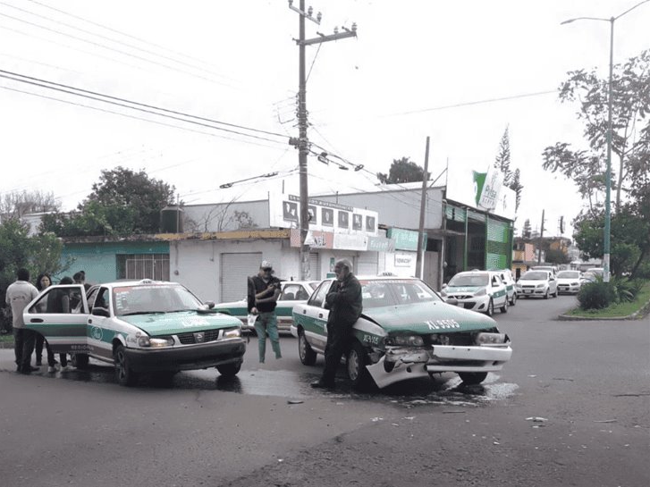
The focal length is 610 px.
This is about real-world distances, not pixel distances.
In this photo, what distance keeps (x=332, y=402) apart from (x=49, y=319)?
522 cm

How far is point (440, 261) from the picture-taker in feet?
125

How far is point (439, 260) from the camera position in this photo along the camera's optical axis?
38162 mm

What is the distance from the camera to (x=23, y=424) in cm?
649

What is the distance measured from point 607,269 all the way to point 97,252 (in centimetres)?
2153

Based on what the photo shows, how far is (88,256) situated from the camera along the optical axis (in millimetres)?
27883

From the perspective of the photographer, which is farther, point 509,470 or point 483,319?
point 483,319

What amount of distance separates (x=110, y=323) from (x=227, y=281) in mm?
15294

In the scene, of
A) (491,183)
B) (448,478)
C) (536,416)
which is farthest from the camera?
(491,183)

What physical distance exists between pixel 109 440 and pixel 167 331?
2576 millimetres

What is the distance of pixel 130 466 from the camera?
501 centimetres

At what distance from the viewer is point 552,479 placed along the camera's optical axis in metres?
4.61

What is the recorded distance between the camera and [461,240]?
4244 centimetres

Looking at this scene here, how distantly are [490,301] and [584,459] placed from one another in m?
15.8

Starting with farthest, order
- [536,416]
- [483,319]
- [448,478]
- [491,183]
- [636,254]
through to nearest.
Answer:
[491,183]
[636,254]
[483,319]
[536,416]
[448,478]

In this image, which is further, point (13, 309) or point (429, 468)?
point (13, 309)

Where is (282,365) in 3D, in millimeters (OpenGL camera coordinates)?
(-742, -2118, -10523)

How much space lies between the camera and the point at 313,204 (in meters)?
25.6

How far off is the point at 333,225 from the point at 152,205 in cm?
1753

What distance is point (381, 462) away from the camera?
5.02m

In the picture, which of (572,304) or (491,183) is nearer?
(572,304)

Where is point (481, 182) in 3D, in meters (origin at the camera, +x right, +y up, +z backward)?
(10.82, 4.20, -42.10)

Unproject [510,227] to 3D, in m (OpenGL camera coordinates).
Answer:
(15.50, 1.34, -50.73)
